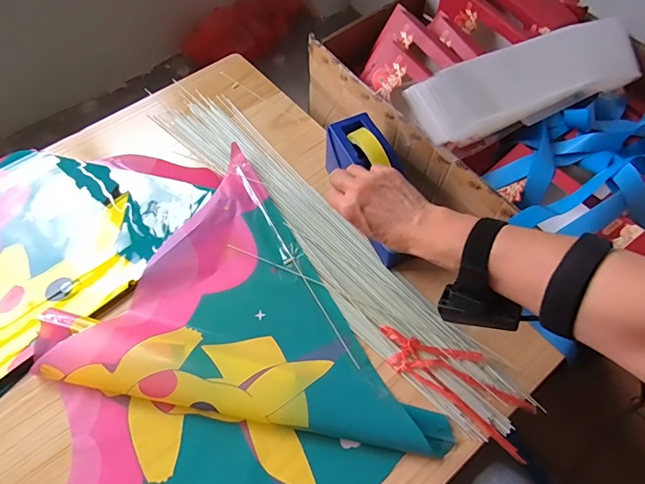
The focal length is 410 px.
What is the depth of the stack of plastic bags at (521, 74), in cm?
57.5
